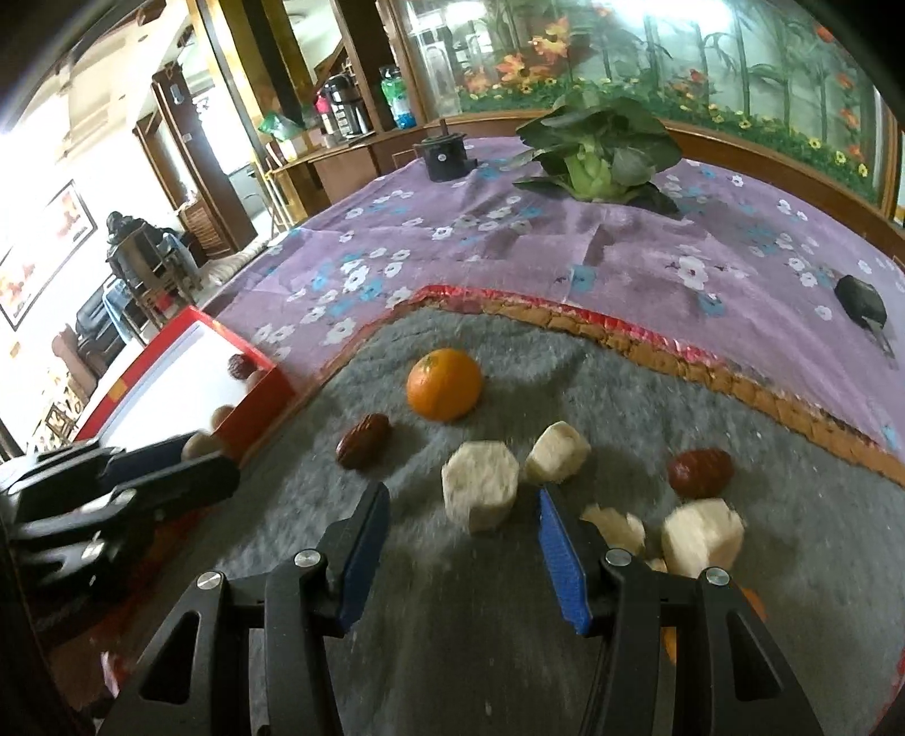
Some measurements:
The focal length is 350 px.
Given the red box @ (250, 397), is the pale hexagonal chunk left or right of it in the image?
Right.
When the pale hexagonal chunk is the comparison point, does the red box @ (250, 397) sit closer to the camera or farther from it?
Farther.
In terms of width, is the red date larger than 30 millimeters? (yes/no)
No.
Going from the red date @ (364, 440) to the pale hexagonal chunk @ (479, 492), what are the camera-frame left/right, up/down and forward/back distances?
Right: 48 millimeters, then down: 12 millimeters, then back: 40 millimeters.
